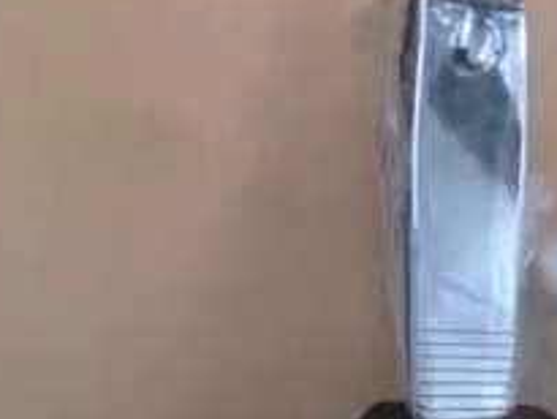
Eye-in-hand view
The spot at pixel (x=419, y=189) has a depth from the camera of 10.1 centimeters.
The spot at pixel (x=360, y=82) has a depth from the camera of 12.3 centimeters.
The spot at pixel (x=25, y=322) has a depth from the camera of 11.7 centimeters.
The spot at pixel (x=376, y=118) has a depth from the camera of 12.1 centimeters.
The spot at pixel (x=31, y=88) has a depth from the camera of 12.6 centimeters.
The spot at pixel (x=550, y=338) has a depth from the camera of 11.2 centimeters.
